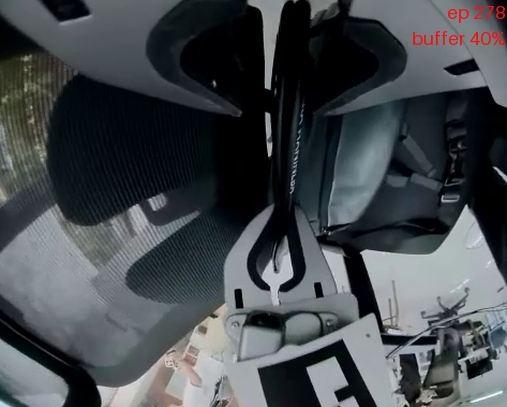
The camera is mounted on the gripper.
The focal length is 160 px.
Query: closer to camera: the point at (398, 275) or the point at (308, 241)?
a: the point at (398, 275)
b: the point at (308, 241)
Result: b
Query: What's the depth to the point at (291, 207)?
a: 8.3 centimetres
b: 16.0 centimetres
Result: b
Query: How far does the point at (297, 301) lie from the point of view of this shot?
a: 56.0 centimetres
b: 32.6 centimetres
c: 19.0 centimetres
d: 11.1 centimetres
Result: d
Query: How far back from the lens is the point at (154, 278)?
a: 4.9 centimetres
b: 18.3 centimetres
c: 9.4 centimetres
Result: b
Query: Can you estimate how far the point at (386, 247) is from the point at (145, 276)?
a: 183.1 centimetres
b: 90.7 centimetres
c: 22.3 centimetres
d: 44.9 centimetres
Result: d
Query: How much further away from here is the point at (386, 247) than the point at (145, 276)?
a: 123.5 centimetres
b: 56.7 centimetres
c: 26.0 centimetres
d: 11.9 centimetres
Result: d
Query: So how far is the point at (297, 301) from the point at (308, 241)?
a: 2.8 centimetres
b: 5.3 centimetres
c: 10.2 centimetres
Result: b
